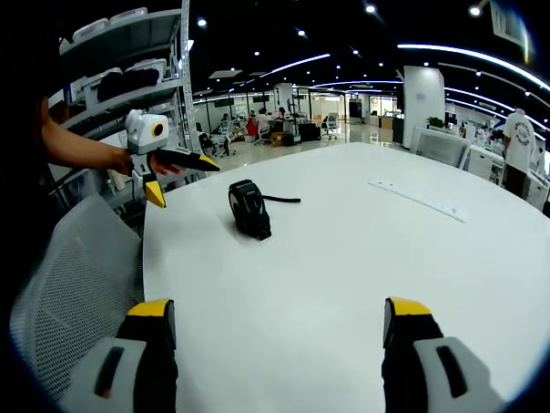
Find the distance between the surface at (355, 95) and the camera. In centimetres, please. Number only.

529.2

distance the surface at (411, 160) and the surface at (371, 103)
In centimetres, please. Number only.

605.6

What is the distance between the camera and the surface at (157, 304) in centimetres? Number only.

8.8

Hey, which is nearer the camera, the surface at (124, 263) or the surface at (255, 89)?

surface at (124, 263)

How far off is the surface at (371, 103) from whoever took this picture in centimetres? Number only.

516.7

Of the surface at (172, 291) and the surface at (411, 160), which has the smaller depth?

surface at (172, 291)

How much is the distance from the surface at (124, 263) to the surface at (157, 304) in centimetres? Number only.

26.2

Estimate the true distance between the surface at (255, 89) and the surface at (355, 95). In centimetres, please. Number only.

335.4

